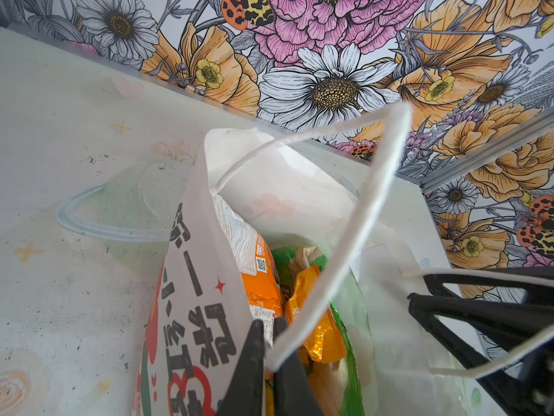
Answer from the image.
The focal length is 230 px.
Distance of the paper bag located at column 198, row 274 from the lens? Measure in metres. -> 0.120
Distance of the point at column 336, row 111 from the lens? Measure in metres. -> 0.600
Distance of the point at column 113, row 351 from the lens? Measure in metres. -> 0.275
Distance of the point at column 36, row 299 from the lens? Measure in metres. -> 0.259
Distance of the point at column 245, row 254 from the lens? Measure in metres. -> 0.186
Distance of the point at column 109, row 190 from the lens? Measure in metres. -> 0.341
